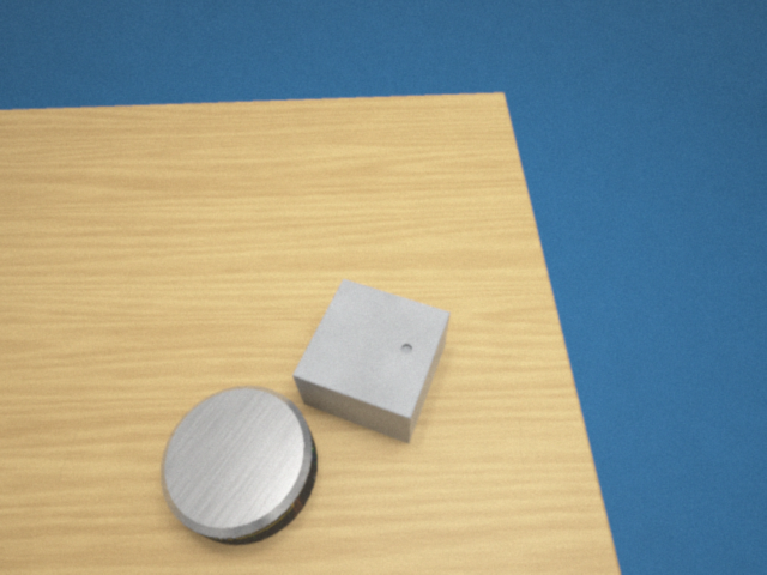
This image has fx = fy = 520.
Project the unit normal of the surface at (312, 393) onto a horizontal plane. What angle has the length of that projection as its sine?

90 deg

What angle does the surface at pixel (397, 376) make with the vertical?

90 deg

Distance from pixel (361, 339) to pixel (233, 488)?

10.8 centimetres

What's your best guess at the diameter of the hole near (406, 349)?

0.7 centimetres

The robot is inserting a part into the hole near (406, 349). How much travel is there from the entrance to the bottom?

0.3 centimetres

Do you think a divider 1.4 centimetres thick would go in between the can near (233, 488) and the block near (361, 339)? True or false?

false

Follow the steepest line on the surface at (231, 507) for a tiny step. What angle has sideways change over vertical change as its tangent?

90 deg

